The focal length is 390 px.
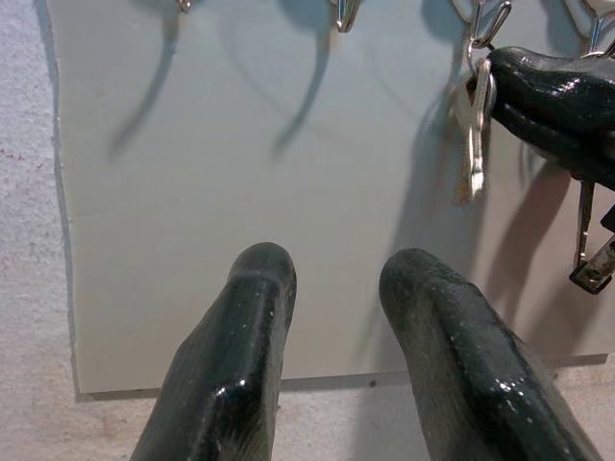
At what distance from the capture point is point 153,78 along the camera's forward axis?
0.144m

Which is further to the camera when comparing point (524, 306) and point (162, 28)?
point (524, 306)

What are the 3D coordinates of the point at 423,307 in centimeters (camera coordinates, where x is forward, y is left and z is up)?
(7.7, -2.2, -1.5)

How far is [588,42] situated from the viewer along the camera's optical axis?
7.15 inches

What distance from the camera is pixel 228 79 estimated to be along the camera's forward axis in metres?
0.151

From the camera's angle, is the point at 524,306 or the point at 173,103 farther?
the point at 524,306

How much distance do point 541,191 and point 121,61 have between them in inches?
7.72

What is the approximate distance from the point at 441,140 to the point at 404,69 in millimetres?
35

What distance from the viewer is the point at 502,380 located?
57 mm

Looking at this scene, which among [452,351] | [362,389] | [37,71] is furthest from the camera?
[362,389]

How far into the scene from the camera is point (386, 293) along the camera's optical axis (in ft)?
0.328

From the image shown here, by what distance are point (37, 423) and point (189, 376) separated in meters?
0.155

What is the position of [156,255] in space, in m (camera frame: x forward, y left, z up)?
(0.158, 0.063, -0.011)

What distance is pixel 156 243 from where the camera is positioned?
0.515ft

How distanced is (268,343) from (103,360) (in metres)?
0.132

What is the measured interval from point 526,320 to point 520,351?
0.545 ft

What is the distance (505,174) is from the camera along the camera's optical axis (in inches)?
7.42

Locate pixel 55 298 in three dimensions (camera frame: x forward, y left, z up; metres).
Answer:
(0.153, 0.101, -0.027)

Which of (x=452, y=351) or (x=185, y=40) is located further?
(x=185, y=40)

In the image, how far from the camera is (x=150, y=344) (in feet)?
0.540

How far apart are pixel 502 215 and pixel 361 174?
0.076 m

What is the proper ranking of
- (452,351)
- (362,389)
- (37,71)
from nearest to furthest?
(452,351) → (37,71) → (362,389)

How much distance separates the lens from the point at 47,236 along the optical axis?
147 millimetres
